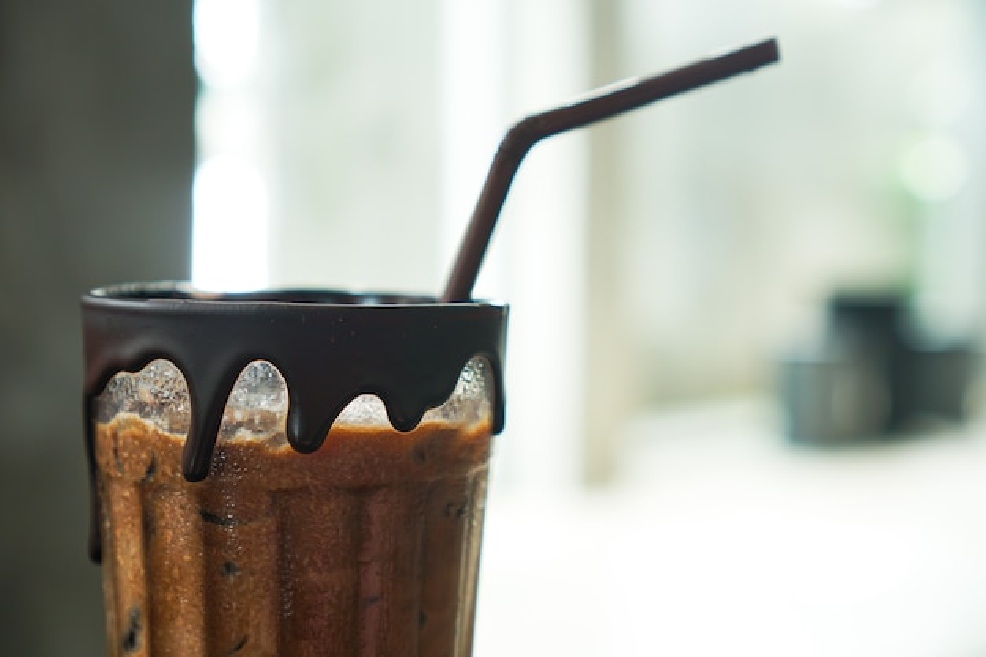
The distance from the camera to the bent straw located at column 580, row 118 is 303 millimetres.
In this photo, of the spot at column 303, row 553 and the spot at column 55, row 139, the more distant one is the spot at column 55, row 139.
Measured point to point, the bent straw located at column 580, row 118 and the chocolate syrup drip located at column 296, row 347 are 82 millimetres apart.
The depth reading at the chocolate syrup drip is 269 millimetres.
